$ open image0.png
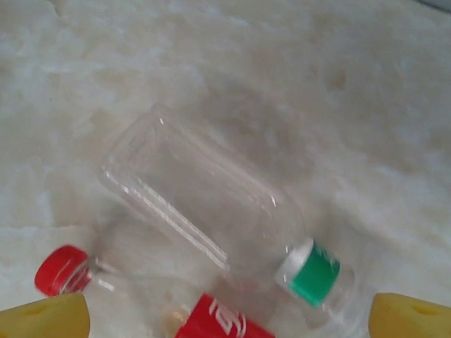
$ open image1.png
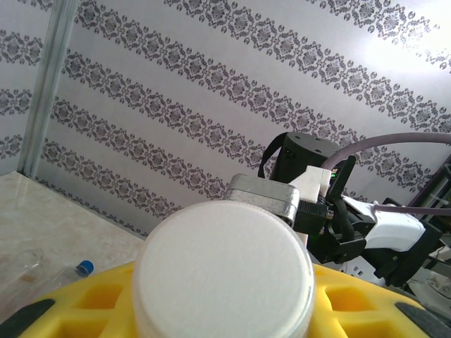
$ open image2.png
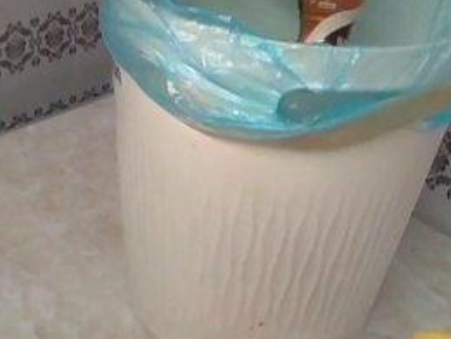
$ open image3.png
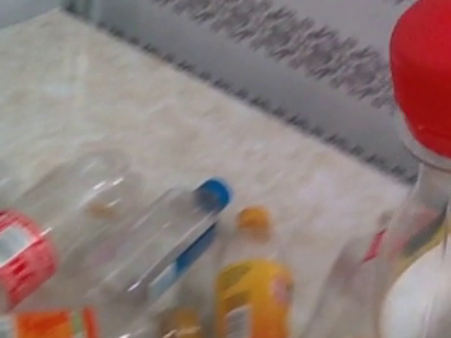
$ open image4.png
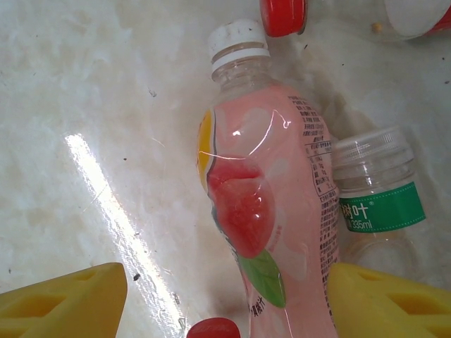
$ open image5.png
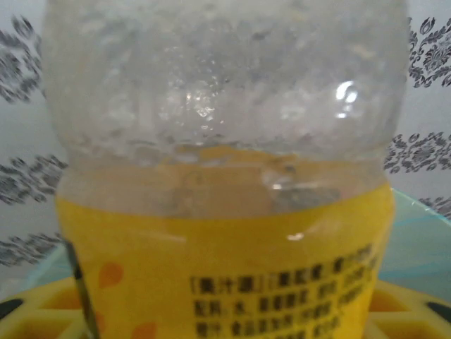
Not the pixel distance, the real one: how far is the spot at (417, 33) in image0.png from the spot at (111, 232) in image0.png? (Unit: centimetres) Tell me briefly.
Somewhere around 26.0 centimetres.
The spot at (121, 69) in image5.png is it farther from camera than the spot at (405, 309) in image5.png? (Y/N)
Y
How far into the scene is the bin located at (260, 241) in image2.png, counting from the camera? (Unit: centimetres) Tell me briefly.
The bin located at (260, 241) in image2.png sits about 46.0 centimetres away.
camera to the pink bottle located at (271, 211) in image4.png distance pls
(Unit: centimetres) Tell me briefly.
11.2 centimetres or so.
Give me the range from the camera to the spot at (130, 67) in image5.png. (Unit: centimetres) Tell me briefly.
Somewhere near 24.6 centimetres.
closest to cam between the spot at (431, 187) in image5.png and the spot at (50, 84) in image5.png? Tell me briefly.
Going with the spot at (50, 84) in image5.png.
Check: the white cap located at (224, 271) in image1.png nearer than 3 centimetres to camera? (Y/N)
N
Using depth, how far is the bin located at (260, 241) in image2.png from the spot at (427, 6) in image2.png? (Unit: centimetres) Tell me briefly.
Roughly 23.6 centimetres in a straight line.
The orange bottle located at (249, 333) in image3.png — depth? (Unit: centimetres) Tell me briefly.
Its depth is about 41.4 centimetres.
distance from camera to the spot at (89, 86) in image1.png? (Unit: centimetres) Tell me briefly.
It's roughly 74.0 centimetres from the lens.
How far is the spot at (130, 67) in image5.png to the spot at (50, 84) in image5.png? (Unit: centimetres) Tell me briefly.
I'd say 7.5 centimetres.
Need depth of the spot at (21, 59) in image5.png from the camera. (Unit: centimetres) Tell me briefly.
23.1 centimetres.
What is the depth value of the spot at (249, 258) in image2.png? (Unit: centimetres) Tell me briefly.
47.2 centimetres.
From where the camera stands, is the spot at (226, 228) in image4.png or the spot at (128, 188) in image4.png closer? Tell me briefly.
It looks like the spot at (226, 228) in image4.png is nearer.
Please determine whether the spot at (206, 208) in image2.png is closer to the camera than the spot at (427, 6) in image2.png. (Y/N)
Y
